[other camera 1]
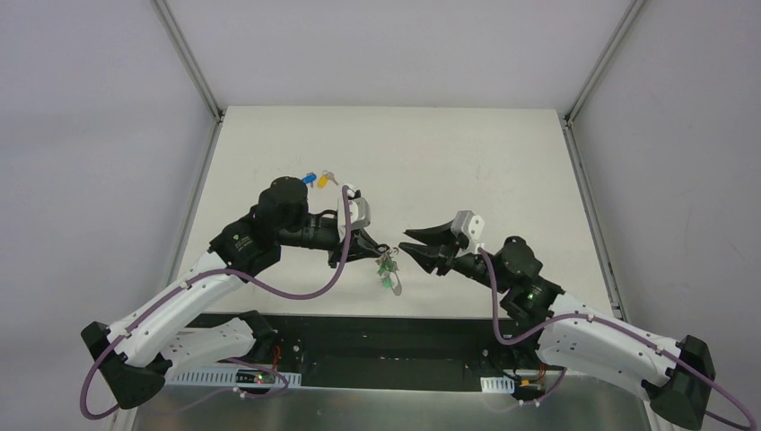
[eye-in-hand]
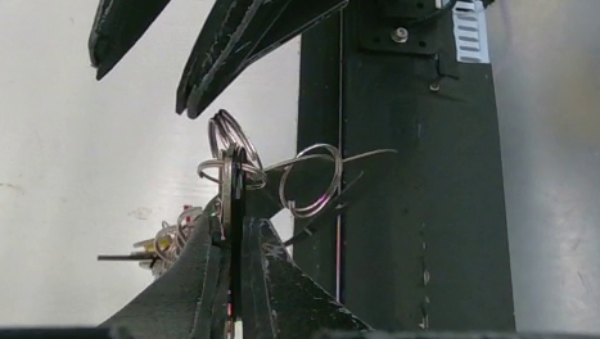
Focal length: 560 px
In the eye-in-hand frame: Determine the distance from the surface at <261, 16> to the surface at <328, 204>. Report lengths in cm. distance from the surface at <261, 16> to the surface at <328, 204> is roughly 28.1 centimetres
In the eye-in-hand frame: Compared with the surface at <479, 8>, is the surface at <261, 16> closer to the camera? Yes
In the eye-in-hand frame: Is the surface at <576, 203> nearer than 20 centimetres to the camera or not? No
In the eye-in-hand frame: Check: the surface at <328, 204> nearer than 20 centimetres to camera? No
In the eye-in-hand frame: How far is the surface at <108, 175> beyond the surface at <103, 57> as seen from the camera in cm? The range offset of the surface at <108, 175> beyond the surface at <103, 57> is 25.4 centimetres.
